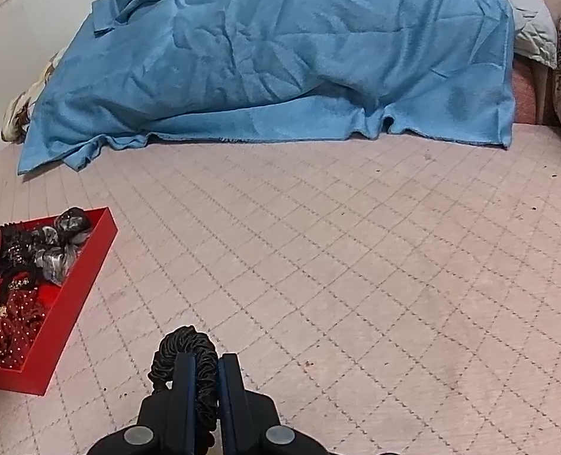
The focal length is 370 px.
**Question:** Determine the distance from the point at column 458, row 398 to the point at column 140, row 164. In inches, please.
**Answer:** 21.5 inches

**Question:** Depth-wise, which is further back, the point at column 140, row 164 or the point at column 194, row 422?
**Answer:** The point at column 140, row 164

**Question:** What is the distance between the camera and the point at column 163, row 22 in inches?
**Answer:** 25.2 inches

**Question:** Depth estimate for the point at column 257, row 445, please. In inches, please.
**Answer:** 2.8 inches

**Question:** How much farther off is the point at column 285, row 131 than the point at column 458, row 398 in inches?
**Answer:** 14.4 inches

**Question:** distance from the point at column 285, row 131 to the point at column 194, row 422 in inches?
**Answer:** 21.1 inches

